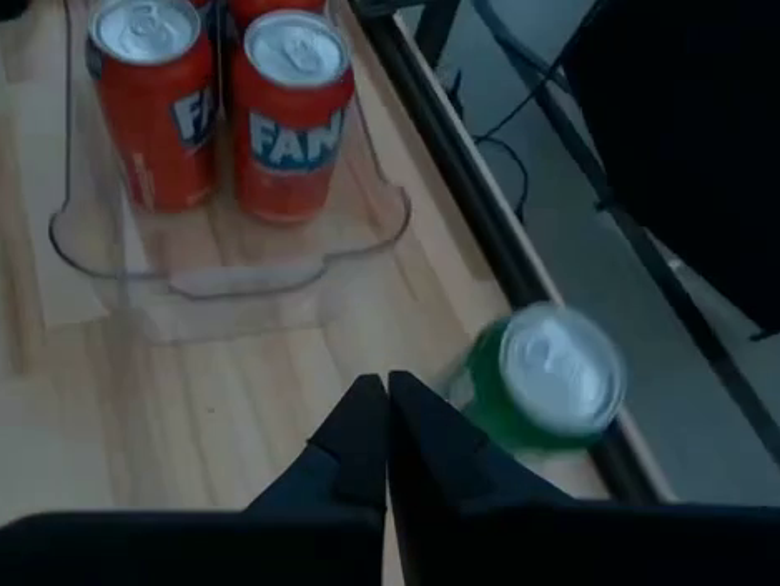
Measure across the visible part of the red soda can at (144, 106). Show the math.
True span ≈ 5.9 cm
Endpoints: (105, 119), (213, 84)
Apparent span = √((213 − 105)² + (119 − 84)²) = 114 px
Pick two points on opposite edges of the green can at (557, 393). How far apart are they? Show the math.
True span ≈ 5.9 cm
Endpoints: (484, 332), (601, 430)
Apparent span = √((601 − 484)² + (430 − 332)²) = 153 px
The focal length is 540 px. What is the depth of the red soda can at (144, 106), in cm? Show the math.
Distance = focal length × true span / apparent span = 540 × 5.9 / 114 = 27.9 cm
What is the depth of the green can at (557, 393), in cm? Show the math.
Distance = focal length × true span / apparent span = 540 × 5.9 / 153 = 20.8 cm
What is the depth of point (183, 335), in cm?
33.2
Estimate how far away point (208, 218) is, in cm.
37.1
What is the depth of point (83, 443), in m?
0.30
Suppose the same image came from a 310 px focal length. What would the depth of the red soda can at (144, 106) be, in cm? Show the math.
Distance = focal length × true span / apparent span = 310 × 5.9 / 114 = 16.0 cm
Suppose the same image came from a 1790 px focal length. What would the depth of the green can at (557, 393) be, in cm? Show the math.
Distance = focal length × true span / apparent span = 1790 × 5.9 / 153 = 69.0 cm
